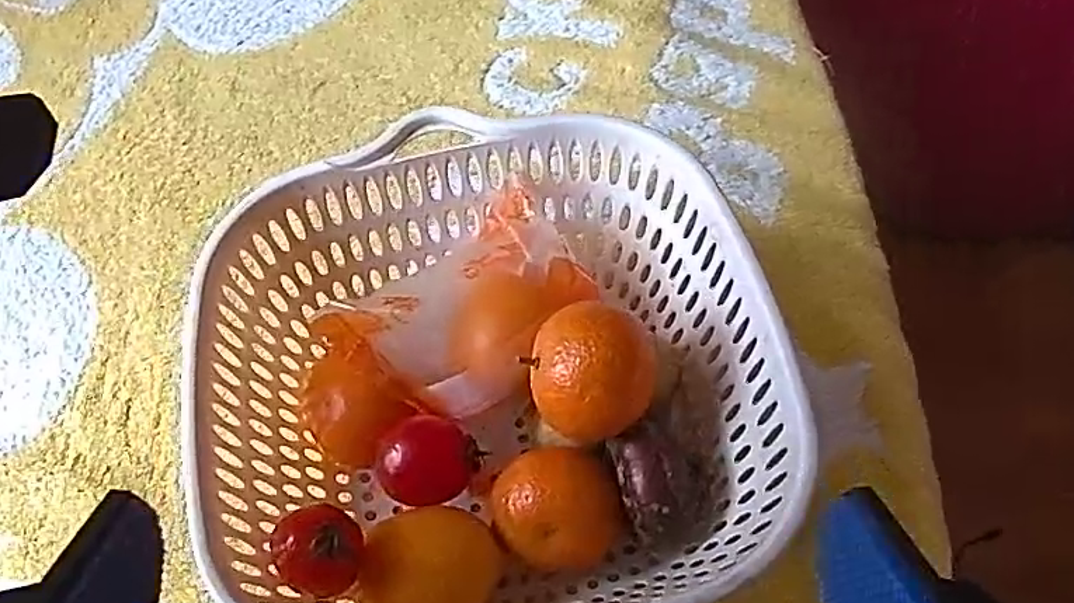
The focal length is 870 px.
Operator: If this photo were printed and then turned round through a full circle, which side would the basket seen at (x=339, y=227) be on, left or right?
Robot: left
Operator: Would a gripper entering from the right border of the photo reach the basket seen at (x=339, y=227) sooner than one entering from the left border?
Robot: no
